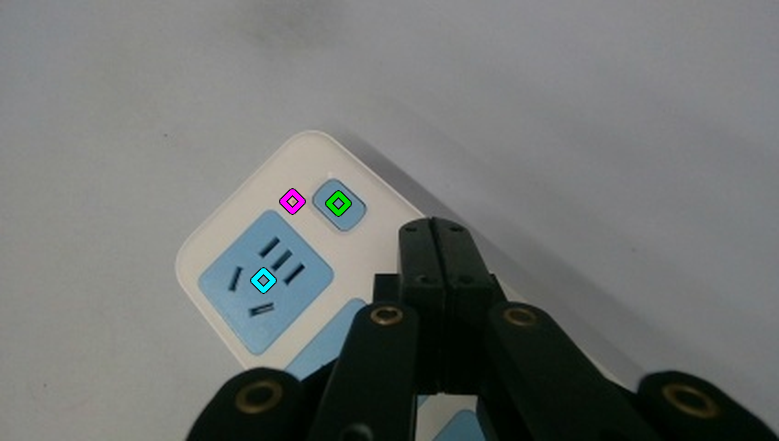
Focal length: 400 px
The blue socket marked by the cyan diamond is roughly 0.034 meters across.
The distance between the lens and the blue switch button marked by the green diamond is 0.127 meters.
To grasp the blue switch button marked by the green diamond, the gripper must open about 0.012 meters.
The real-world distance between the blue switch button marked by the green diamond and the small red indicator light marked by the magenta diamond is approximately 0.016 meters.
